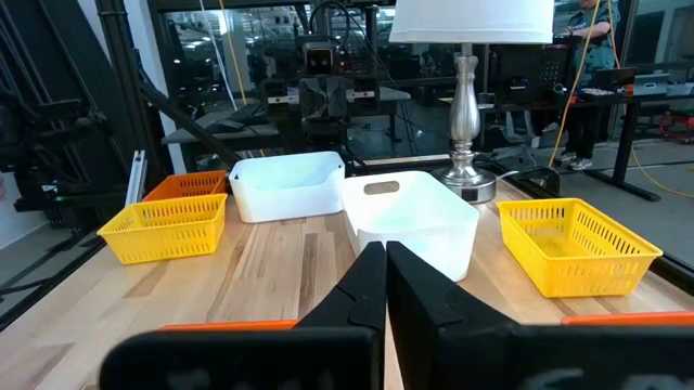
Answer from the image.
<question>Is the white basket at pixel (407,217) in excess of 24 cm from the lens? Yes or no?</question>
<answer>Yes</answer>
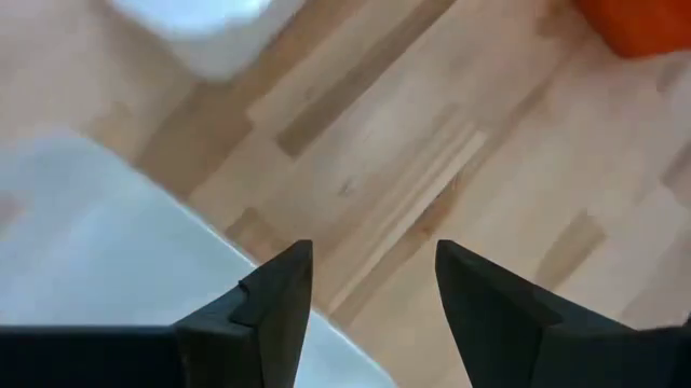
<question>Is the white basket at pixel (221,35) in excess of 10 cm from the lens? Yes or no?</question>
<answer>Yes</answer>
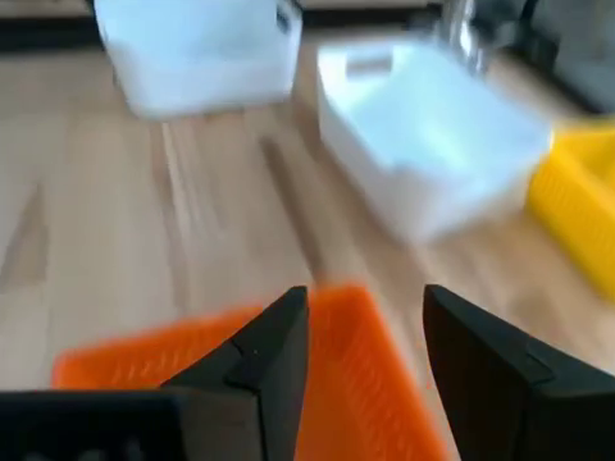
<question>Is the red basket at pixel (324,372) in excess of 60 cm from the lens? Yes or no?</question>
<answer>No</answer>
